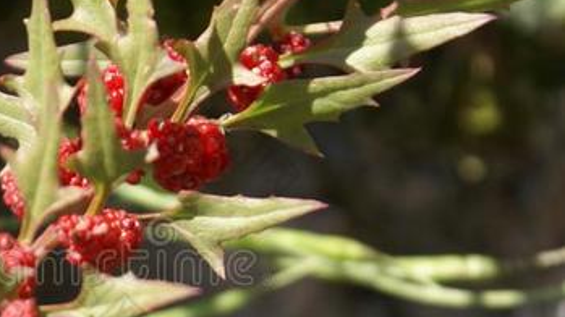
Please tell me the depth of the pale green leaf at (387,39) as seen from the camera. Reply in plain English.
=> 8.9 inches from the camera.
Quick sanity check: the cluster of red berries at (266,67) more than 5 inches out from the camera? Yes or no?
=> Yes.
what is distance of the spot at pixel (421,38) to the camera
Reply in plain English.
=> 8.9 inches or so.
